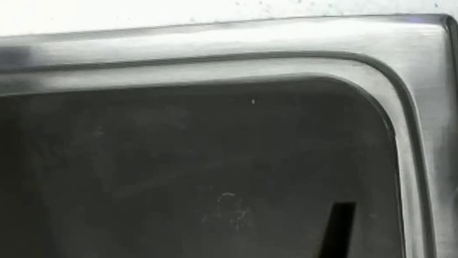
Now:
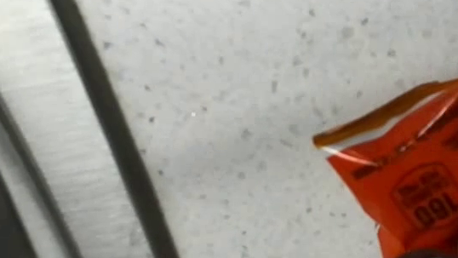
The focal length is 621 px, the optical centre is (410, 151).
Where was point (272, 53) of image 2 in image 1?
out of view
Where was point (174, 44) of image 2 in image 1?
out of view
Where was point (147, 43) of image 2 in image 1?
out of view
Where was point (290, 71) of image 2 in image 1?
out of view
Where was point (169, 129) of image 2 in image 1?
out of view
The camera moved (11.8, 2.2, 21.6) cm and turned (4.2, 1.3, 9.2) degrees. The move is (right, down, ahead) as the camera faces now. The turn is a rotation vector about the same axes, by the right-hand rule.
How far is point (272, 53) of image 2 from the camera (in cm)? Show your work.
Same point in image 1: out of view, so can't triangulate
Depth ≈ 18.8 cm
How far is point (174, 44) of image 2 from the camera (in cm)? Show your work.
Same point in image 1: out of view, so can't triangulate
Depth ≈ 18.8 cm
